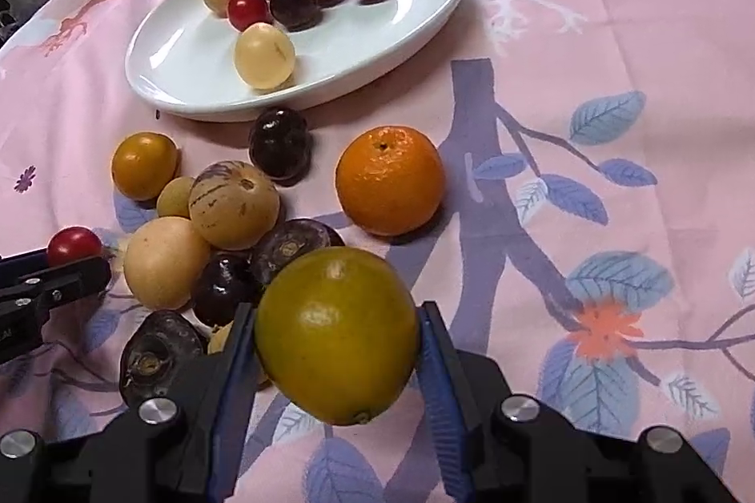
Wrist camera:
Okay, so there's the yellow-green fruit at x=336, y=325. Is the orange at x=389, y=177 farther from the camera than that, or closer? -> farther
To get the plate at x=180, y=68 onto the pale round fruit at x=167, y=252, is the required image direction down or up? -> down
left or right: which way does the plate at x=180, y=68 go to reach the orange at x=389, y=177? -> right
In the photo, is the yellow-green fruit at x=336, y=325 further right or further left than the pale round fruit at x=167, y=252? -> right
